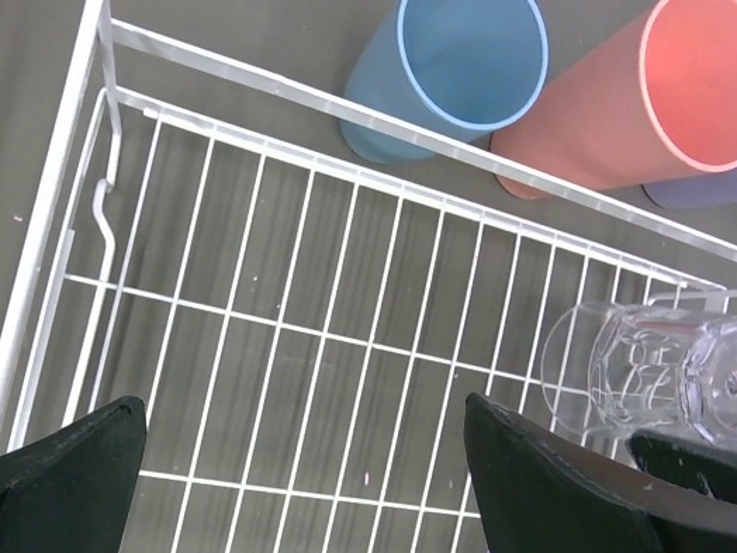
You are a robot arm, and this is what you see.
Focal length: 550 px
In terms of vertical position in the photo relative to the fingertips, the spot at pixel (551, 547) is further down.
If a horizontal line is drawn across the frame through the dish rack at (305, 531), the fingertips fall above it.
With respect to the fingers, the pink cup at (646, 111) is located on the right.
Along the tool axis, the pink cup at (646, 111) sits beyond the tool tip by 158 millimetres.
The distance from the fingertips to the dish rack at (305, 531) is 207 millimetres.
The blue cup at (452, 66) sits 246 millimetres from the gripper's fingertips.
